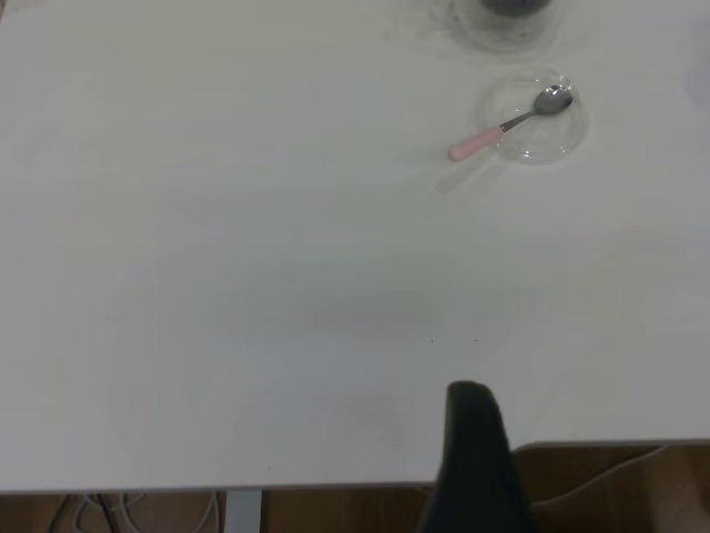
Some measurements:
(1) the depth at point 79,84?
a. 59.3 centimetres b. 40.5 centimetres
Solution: a. 59.3 centimetres
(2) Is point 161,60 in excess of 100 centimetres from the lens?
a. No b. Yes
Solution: a. No
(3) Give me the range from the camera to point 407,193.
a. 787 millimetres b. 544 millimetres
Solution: b. 544 millimetres
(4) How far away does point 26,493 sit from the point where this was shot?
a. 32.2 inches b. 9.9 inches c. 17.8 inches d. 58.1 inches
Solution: c. 17.8 inches
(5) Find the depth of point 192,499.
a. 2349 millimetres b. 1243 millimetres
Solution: b. 1243 millimetres
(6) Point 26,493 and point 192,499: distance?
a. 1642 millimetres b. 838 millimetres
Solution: b. 838 millimetres
